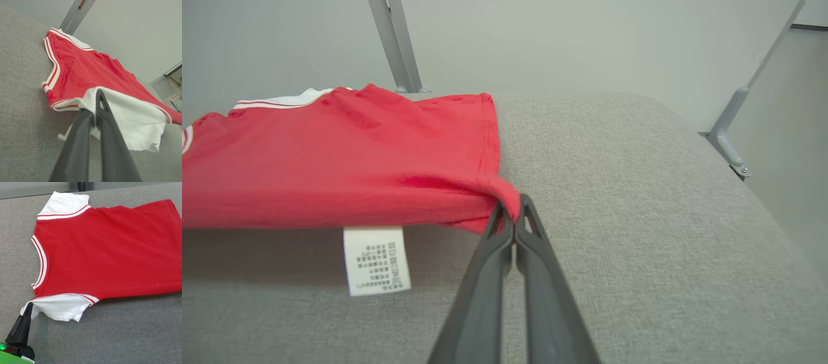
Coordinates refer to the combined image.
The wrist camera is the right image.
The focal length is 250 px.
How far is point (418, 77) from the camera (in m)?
0.69
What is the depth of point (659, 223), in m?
0.23
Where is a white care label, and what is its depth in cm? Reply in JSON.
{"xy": [376, 260], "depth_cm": 10.4}
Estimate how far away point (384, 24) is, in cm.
60.4
